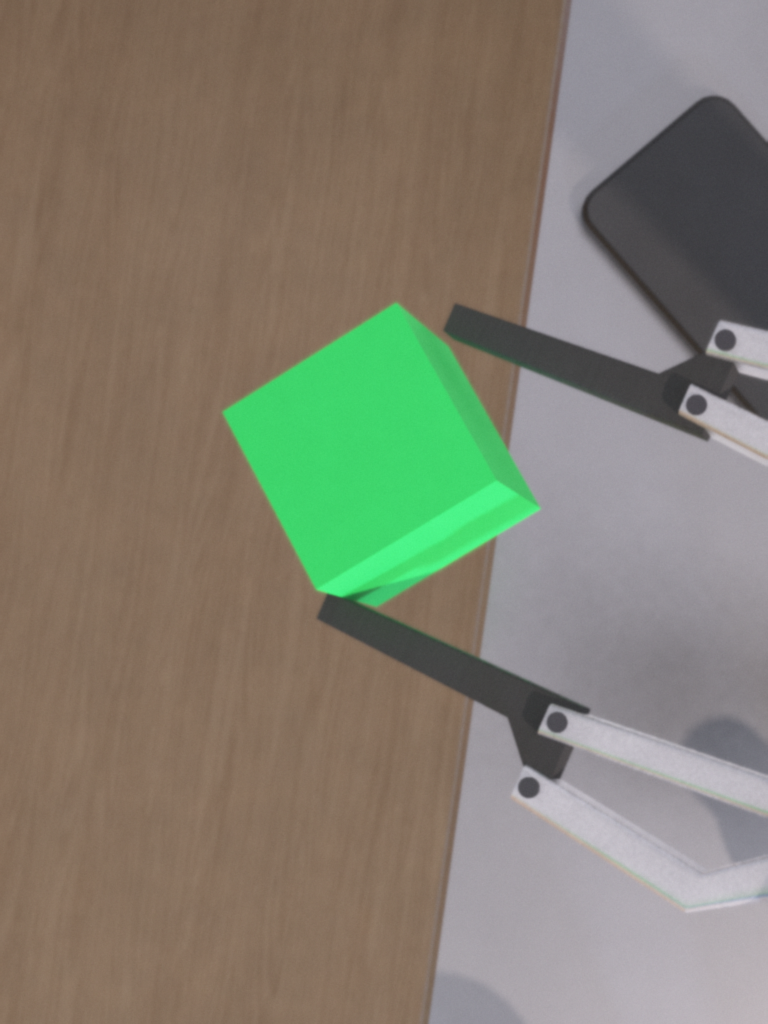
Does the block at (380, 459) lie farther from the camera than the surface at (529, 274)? No.
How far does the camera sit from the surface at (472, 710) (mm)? Approx. 704 millimetres.
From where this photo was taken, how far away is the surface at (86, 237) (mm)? Approx. 1348 millimetres.
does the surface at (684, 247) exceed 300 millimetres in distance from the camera Yes.
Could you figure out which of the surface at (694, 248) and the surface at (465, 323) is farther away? The surface at (694, 248).
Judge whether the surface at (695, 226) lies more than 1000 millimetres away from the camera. No.
